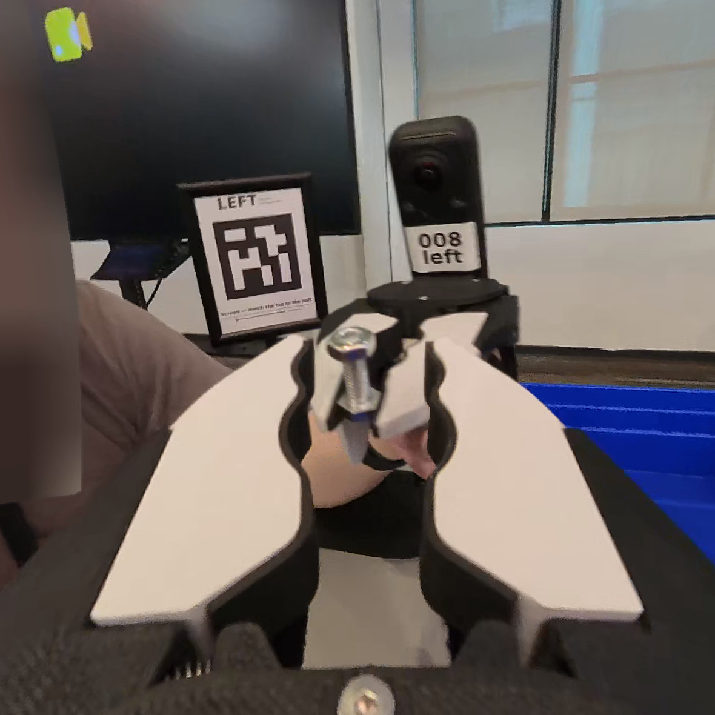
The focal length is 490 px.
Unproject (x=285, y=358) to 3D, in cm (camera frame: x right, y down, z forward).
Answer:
(-1.7, 0.0, 11.6)

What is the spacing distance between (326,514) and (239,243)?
24.44 inches

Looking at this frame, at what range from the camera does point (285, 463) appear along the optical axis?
0.282ft

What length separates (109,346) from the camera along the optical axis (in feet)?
1.36

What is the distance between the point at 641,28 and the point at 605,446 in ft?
8.76

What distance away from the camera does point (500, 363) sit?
250mm

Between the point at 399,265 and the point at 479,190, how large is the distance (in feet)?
9.13

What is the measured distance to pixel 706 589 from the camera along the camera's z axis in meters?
0.06

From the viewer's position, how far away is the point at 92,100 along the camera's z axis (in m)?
1.66

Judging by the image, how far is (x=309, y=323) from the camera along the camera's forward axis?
1.05 m

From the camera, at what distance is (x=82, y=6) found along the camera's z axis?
1554mm

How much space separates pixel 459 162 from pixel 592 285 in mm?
2786

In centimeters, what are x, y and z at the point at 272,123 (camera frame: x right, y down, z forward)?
(-25.2, -69.5, 147.6)

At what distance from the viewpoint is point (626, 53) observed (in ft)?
7.79

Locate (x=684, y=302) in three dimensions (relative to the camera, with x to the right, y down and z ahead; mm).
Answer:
(1762, -294, 2574)

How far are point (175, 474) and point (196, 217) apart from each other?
909 mm

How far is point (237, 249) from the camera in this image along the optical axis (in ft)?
3.12
